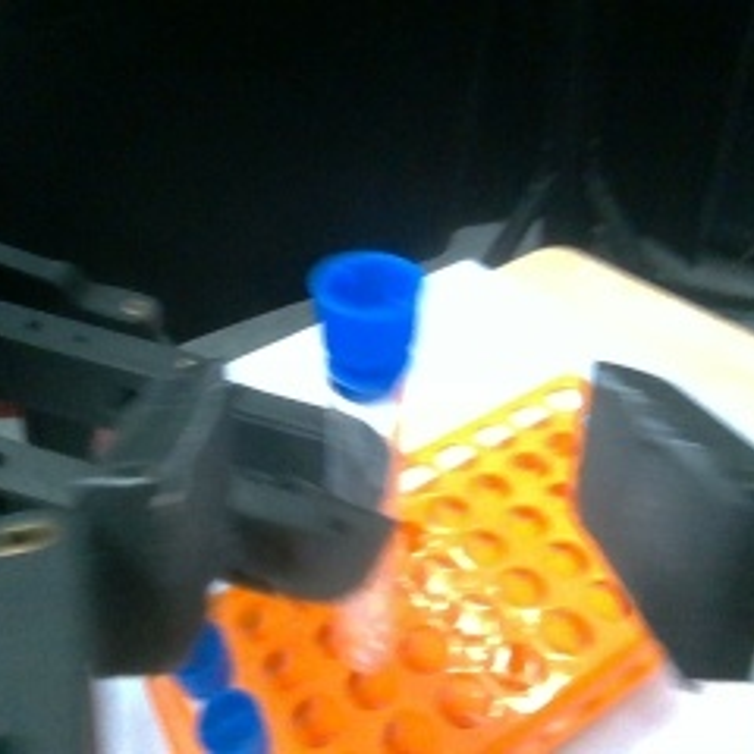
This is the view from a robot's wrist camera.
The blue cap seen at (366, 284) measures 0.5 in across.
The picture puts the orange plastic rack at a depth of 9.3 in.
The camera sees the blue cap seen at (366, 284) at a depth of 4.1 in.
